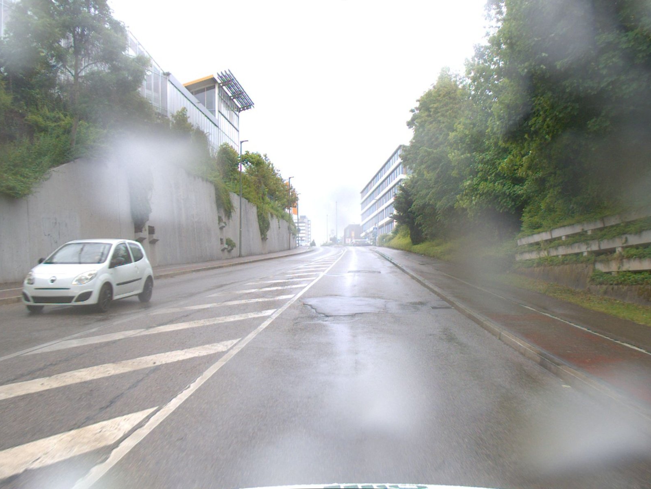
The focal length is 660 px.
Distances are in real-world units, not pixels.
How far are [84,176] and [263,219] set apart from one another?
32.5 meters

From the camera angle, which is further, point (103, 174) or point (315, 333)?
point (103, 174)

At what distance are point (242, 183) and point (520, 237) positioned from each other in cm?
2861

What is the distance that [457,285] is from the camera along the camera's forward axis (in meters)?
19.7

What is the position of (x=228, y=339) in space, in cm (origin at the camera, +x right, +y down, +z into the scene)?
(-147, 136, 995)

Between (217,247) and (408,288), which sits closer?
(408,288)

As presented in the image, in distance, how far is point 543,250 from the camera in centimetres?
2317

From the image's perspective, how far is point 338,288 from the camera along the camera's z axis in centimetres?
1985

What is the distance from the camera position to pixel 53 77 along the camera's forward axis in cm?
2386

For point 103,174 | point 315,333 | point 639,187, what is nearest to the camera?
point 315,333

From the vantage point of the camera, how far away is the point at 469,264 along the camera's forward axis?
30901 mm

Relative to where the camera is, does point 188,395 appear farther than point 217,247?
No

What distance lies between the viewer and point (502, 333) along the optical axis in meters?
10.6

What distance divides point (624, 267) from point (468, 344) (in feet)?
26.7

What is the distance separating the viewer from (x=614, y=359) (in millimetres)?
7639

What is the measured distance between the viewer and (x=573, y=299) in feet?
50.7

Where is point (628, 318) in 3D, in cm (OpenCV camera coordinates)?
(515, 120, 1107)

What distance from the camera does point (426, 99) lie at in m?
53.1

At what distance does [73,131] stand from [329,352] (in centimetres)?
1995

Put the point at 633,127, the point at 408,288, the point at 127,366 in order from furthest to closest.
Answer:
1. the point at 408,288
2. the point at 633,127
3. the point at 127,366

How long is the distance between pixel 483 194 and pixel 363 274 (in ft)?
22.9

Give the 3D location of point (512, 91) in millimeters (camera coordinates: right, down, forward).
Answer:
(4809, -3760, 16770)

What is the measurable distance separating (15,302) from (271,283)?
338 inches
